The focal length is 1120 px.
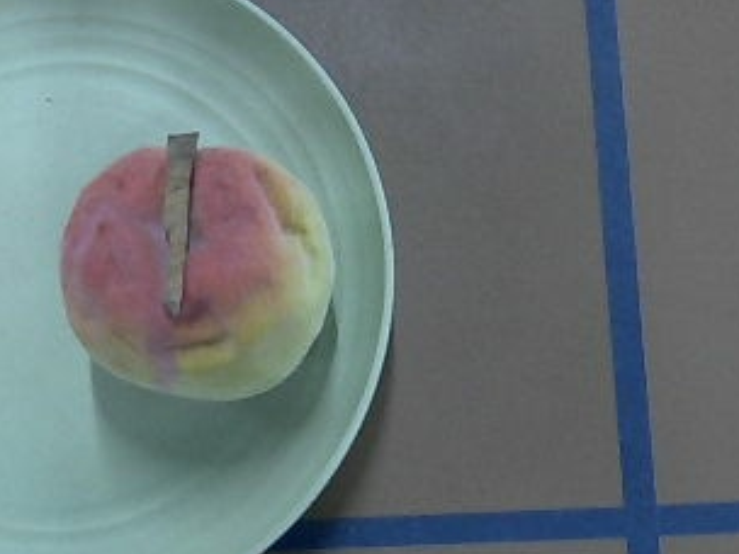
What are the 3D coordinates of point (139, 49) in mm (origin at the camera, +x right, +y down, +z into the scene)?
(-80, -79, 388)

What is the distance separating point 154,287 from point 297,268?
4.1cm

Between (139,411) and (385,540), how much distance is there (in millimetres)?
92

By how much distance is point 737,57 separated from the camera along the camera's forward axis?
397 millimetres

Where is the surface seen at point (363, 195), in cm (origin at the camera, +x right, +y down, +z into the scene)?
(-0.2, -2.6, 36.2)

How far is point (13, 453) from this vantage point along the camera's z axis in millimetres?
367

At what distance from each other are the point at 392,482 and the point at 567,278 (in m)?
0.09

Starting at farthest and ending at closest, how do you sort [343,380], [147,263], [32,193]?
[32,193]
[343,380]
[147,263]

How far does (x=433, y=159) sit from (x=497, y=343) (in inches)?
2.62

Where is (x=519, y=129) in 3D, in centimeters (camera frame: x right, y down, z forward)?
(5.0, -4.9, 39.3)

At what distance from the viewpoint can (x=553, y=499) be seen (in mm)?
372

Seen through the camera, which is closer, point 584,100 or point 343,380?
point 343,380

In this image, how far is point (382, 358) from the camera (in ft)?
1.15

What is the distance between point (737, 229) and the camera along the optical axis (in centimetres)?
38.7

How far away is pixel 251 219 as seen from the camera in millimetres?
314

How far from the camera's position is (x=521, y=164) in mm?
391

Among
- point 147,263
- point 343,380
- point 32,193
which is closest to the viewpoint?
point 147,263

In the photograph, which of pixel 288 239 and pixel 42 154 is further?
pixel 42 154

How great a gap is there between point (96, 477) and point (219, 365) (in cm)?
8.2

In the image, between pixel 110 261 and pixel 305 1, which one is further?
pixel 305 1

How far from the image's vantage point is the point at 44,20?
386mm

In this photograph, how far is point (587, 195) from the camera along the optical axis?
0.39 m

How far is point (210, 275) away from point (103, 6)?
0.13m
